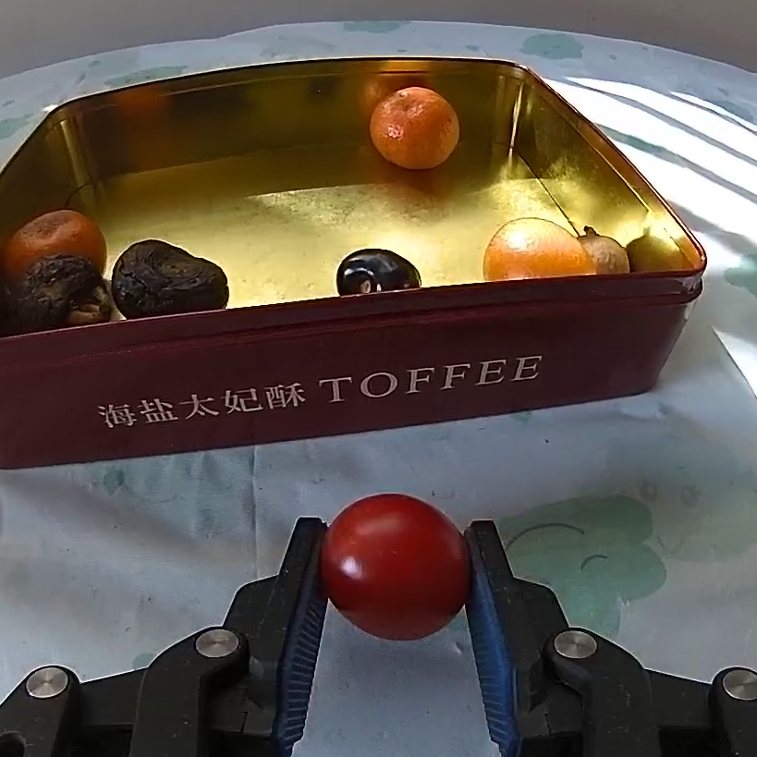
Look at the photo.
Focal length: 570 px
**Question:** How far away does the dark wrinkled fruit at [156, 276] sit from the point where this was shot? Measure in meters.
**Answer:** 0.163 meters

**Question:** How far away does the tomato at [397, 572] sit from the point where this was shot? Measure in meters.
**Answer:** 0.099 meters

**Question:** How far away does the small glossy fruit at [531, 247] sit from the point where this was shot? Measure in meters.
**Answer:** 0.176 meters

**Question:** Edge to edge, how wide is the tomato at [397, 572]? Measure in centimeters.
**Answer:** 2.8 centimeters

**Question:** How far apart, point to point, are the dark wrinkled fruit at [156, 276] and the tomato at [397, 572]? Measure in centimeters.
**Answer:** 11.9 centimeters

